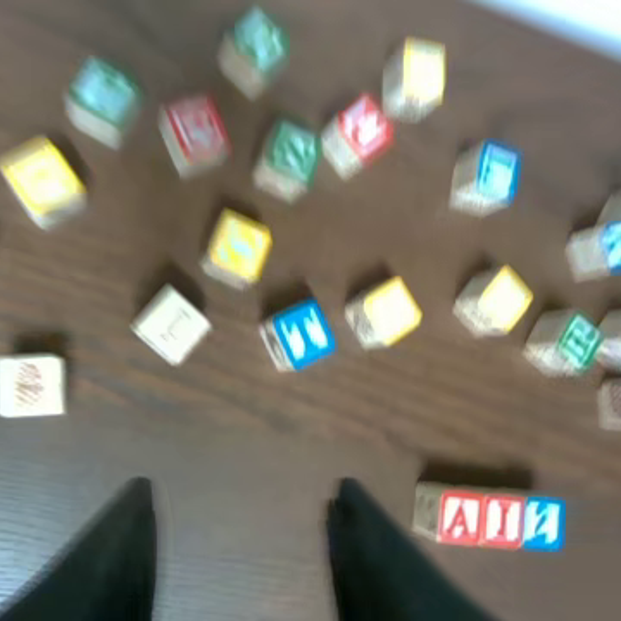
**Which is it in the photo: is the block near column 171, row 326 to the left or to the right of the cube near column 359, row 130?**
Left

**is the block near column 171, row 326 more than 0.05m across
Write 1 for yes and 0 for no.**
0

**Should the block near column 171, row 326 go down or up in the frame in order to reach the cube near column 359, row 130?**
Up

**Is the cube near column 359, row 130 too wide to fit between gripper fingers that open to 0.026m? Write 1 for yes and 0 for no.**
1

